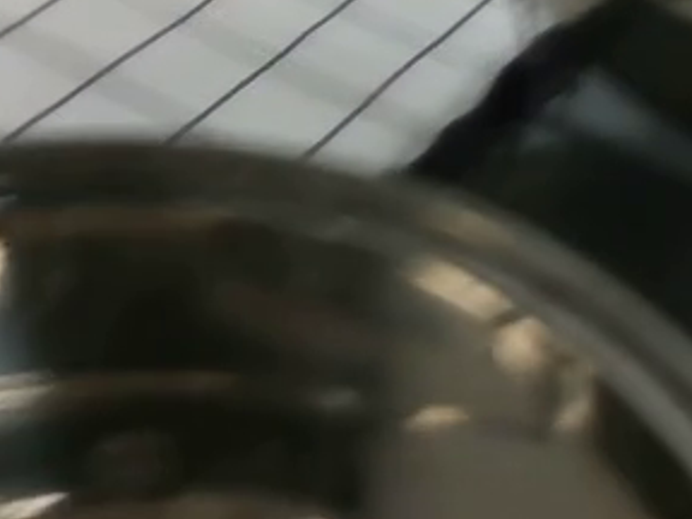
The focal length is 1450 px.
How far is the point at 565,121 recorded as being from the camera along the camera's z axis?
20.06 inches

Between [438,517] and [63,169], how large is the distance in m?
0.107

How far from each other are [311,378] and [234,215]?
42mm

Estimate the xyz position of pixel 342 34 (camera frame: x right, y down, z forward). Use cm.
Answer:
(-0.1, -8.4, 54.0)

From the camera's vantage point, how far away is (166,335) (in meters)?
0.310

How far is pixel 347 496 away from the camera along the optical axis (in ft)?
1.051

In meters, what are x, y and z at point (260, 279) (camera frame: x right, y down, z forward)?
(-0.018, 0.004, 0.301)

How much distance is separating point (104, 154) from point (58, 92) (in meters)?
0.216

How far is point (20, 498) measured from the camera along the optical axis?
326mm

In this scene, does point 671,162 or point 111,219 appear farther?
point 671,162

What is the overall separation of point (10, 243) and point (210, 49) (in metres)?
0.240

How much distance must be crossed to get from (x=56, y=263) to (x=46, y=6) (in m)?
0.263

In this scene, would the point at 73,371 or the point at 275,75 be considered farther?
the point at 275,75

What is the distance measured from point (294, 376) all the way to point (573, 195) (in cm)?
19.5

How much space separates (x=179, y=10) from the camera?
21.42 inches

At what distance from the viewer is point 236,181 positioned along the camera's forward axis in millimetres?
295

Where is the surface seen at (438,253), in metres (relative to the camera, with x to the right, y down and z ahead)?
(0.019, -0.001, 0.292)

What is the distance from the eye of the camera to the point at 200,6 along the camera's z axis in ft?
1.799

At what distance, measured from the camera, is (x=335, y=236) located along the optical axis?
29.6 centimetres

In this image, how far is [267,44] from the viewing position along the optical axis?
532mm
